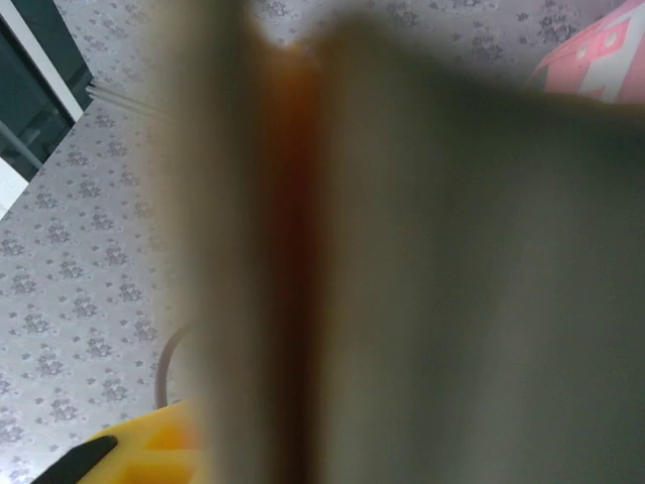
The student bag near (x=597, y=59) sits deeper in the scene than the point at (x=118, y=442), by 294 mm.
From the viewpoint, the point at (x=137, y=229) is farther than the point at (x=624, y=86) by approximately 533 mm.
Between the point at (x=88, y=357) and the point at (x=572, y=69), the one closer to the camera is the point at (x=572, y=69).
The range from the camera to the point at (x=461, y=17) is 531 mm.
